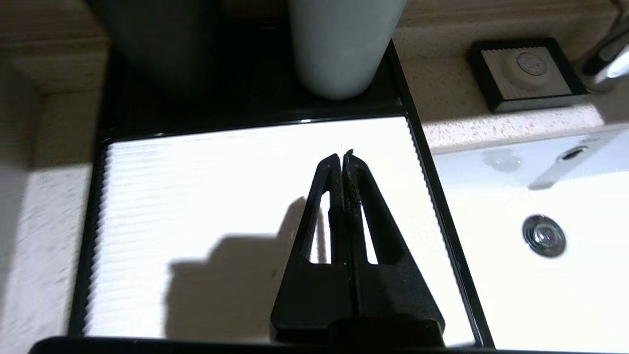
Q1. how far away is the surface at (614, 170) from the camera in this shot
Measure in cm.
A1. 42.0 centimetres

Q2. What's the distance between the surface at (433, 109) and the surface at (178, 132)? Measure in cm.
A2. 24.5 centimetres

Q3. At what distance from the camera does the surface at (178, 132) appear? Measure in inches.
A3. 9.3 inches

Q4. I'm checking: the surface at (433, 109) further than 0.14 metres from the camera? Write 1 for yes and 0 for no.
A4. 1

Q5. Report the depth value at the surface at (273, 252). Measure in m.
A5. 0.207 metres

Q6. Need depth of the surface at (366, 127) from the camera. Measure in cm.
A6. 24.7 centimetres

